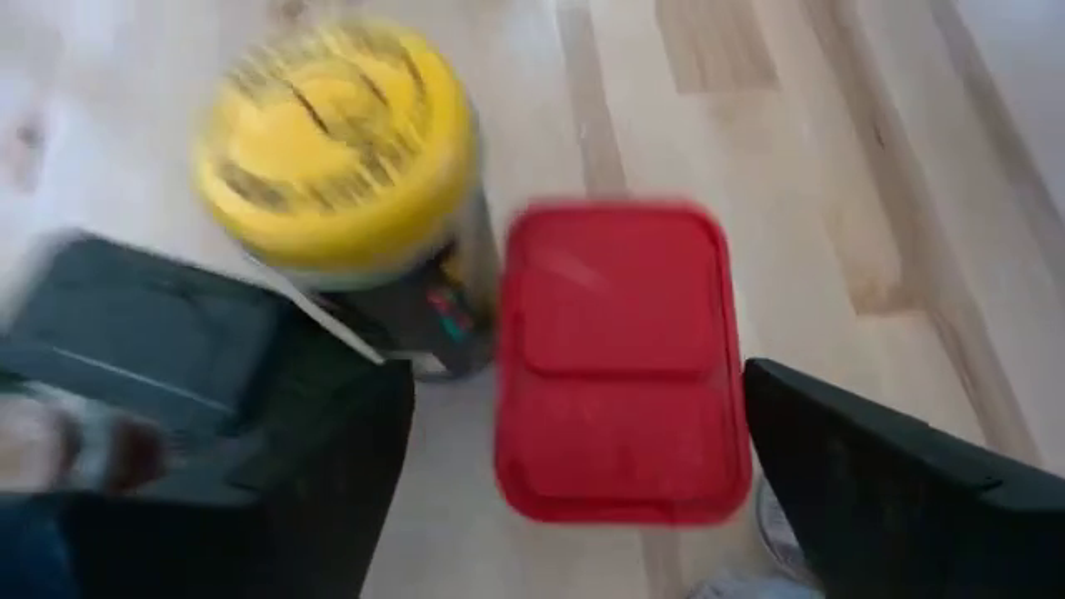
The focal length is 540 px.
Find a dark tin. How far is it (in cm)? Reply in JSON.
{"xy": [135, 333], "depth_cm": 10.4}
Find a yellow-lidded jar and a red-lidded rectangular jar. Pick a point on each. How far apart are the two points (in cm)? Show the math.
Yellow-lidded jar: pixel (333, 142), depth ≈ 8.6 cm
Red-lidded rectangular jar: pixel (619, 360), depth ≈ 10.1 cm
Offset in the image plane ≈ 6.1 cm
Depth offset = 10.1 − 8.6 = 1.5 cm
Straight-line distance = √(offset in the image plane² + depth offset²) = √(6.1² + 1.5²) = 6.3 cm
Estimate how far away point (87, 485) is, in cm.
12.3
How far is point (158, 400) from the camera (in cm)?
10.1
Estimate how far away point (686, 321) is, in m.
0.104
